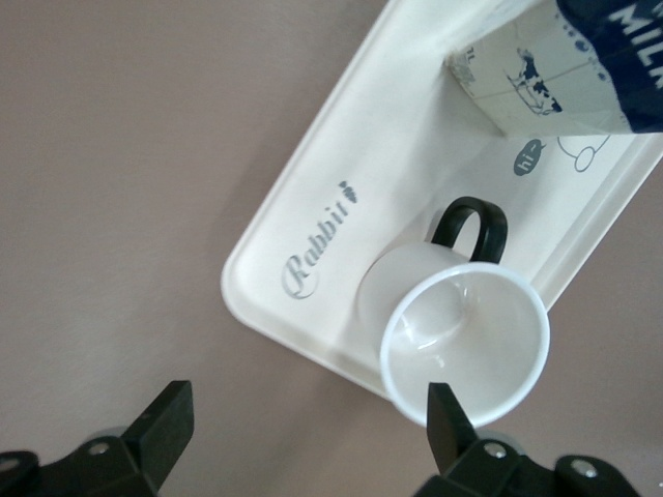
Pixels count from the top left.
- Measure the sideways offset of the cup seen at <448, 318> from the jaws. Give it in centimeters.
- right 9.5 cm
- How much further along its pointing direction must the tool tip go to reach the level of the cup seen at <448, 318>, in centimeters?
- 13.9 cm
